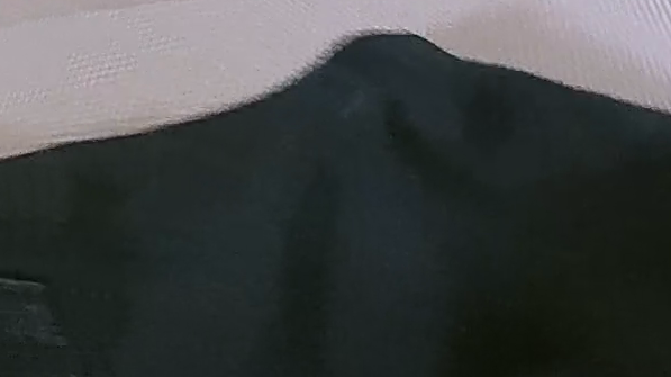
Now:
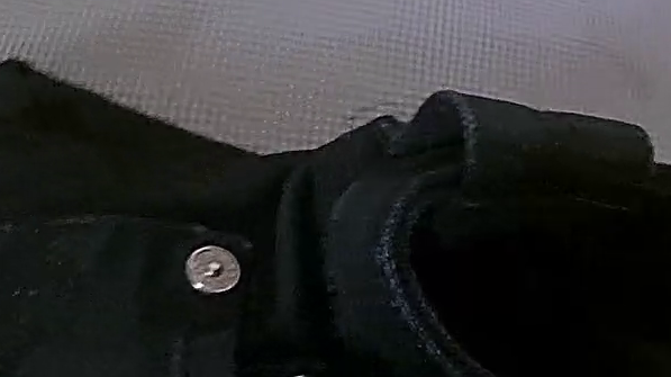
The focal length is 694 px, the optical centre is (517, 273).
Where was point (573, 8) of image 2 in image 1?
out of view
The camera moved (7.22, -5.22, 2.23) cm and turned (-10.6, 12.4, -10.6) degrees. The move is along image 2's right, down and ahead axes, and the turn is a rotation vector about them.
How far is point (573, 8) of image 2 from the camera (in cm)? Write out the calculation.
In image 1: out of view, so can't triangulate
Depth: about 26.4 cm
